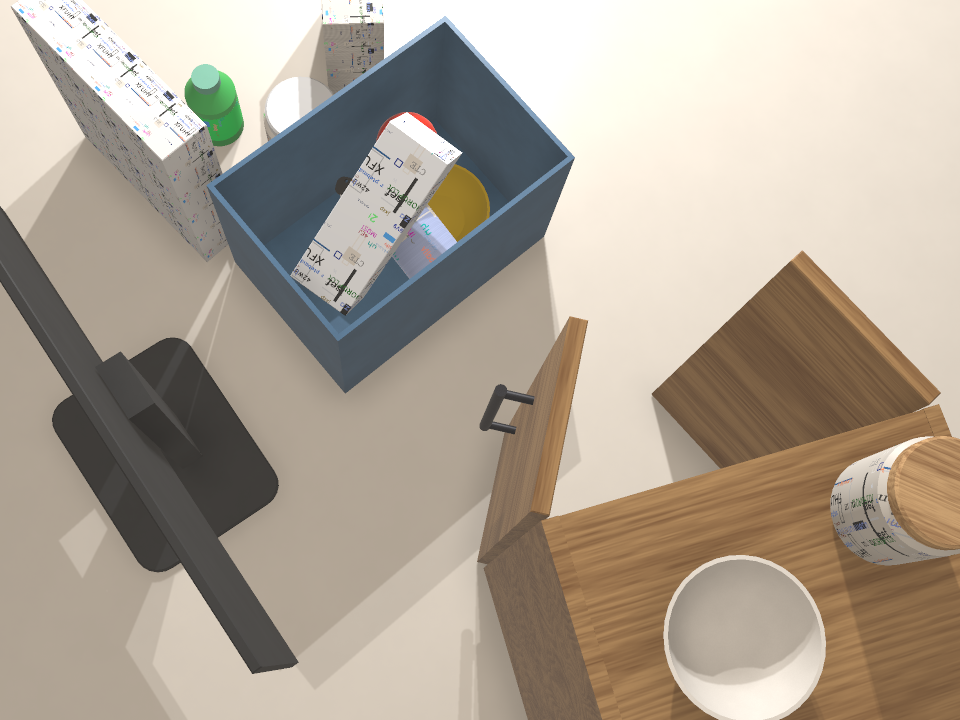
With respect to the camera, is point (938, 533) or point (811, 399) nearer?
point (938, 533)

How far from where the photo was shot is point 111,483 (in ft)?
3.94

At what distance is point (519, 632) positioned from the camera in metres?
1.06

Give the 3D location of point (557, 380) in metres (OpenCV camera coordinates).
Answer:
(0.056, 0.015, 0.810)

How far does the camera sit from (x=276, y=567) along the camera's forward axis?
120.4 centimetres

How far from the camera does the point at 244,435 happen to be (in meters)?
1.23

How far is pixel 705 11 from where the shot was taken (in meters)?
1.42

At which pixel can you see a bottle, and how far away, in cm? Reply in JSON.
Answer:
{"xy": [215, 103], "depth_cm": 123.6}

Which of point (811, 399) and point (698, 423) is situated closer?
point (811, 399)

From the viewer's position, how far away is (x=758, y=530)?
79.4 centimetres

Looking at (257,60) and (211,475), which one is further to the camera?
(257,60)

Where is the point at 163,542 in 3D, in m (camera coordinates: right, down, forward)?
(-0.336, 0.194, 1.191)

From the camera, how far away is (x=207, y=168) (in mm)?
1100

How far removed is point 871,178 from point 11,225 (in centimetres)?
98.9

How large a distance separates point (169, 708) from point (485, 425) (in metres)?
0.45

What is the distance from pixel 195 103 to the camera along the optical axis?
1.24m

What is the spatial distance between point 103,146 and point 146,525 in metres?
0.42

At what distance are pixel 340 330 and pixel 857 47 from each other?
29.59 inches
